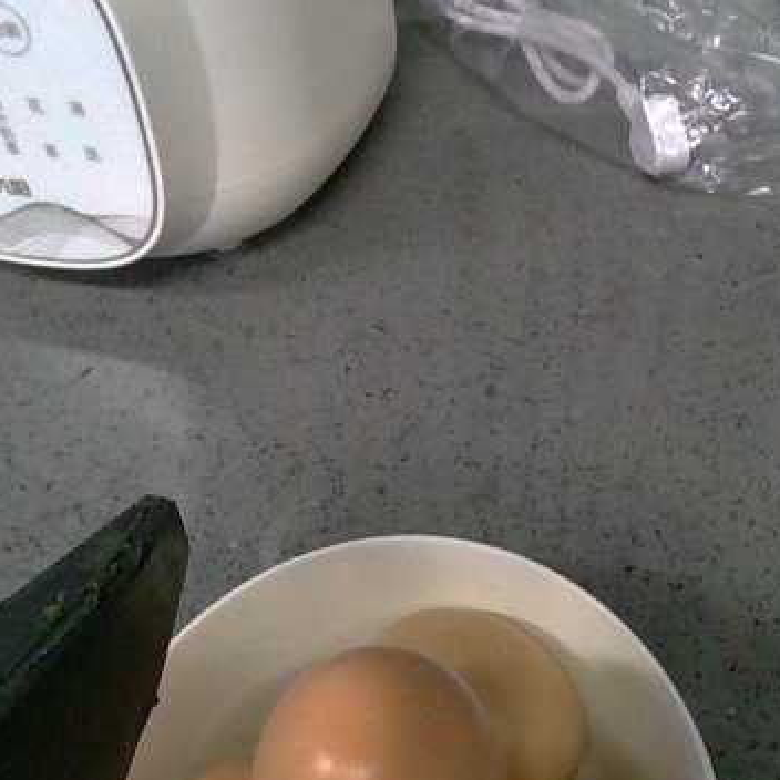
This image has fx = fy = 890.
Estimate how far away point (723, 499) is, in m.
0.26
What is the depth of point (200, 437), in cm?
28.9
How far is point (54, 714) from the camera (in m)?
0.07
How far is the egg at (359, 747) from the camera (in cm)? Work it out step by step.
True size ≈ 3.8 cm
Edge pixels: (258, 747), (501, 747)
Size in the image = 501 − 258 = 243 px
Depth = focal length × true size / size in the image = 890 × 3.8 / 243 = 13.9 cm
